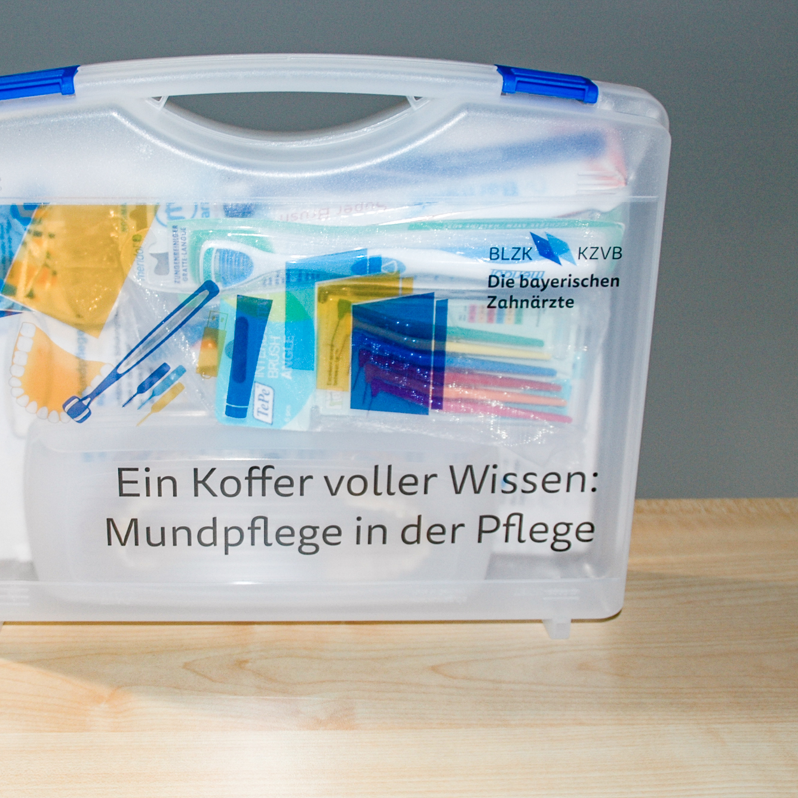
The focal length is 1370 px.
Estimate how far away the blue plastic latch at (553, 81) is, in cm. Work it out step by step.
Endpoints: (502, 79), (598, 91)
True span ≈ 4.6 cm
Span in the image = √((598 - 502)² + (91 - 79)²) = 97 px
Distance = focal length × true span / span in the image = 1370 × 4.6 / 97 = 65.0 cm
